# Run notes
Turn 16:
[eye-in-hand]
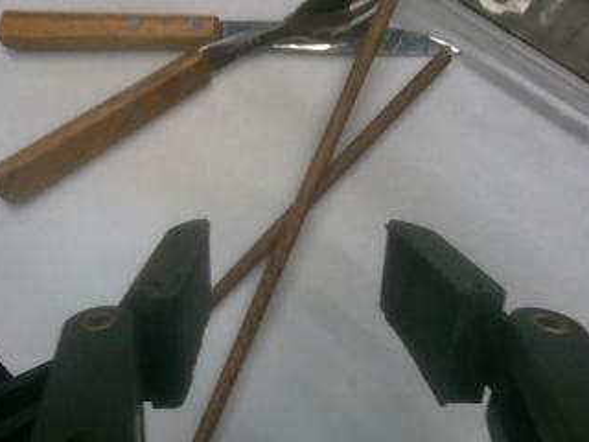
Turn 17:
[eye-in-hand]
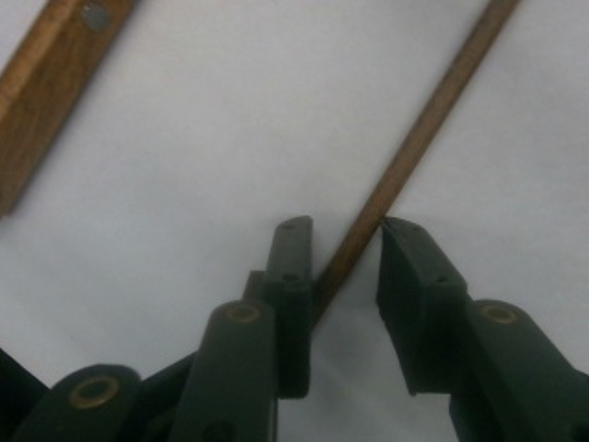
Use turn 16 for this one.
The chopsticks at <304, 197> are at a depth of 0.158 m.
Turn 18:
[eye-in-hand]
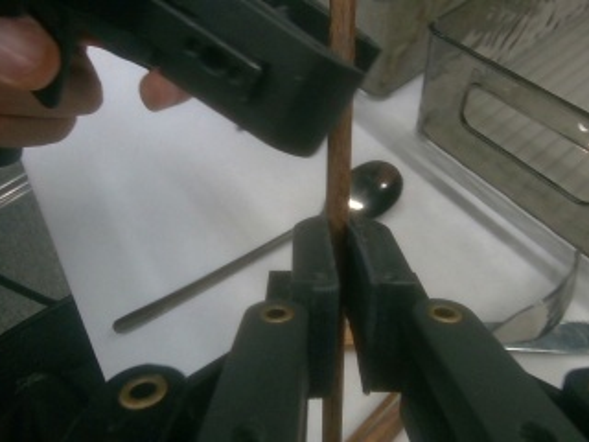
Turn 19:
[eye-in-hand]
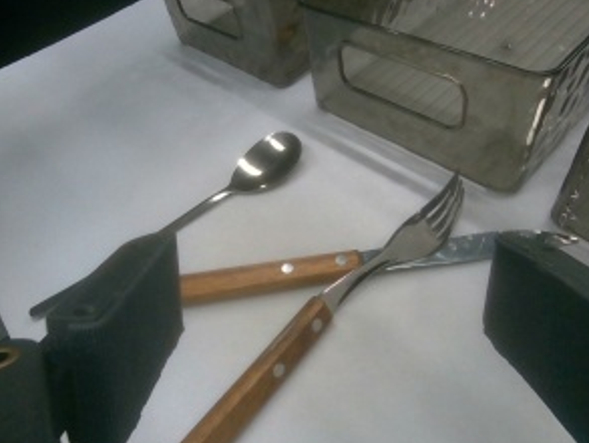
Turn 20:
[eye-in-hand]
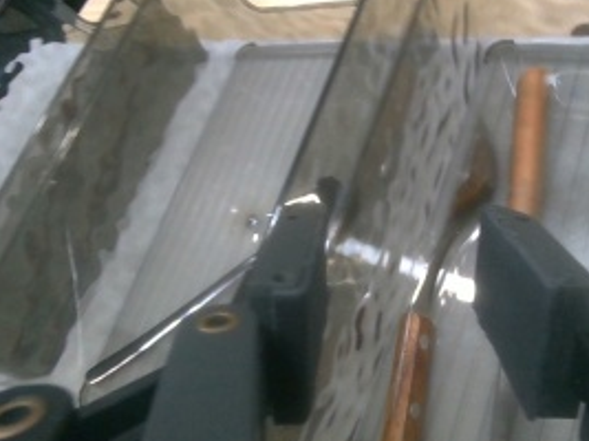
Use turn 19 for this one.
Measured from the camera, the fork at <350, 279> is 0.212 m away.
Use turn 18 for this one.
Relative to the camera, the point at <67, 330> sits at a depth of 0.370 m.
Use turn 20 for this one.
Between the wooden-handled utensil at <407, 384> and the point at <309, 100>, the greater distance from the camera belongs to the point at <309, 100>.
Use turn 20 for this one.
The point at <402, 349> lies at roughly 0.198 m from the camera.
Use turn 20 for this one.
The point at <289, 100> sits 0.303 m from the camera.
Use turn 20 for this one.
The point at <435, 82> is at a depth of 0.199 m.
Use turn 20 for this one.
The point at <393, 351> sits 0.204 m from the camera.
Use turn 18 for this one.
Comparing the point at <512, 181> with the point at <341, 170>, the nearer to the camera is the point at <341, 170>.
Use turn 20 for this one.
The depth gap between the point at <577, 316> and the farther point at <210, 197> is 0.239 m.
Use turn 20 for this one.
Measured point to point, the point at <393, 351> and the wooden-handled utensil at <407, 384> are 0.016 m apart.
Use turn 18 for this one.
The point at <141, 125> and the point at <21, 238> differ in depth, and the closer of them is the point at <141, 125>.
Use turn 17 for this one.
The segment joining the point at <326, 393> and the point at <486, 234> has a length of 0.063 m.
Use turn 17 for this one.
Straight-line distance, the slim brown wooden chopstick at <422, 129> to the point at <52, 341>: 0.120 m.
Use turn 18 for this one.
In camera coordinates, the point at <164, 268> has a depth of 0.240 m.
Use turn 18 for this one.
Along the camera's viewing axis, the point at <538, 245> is 0.217 m out.
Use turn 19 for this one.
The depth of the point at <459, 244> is 0.223 m.
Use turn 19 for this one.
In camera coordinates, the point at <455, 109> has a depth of 0.235 m.
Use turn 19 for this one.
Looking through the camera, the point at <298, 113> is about 0.317 m away.
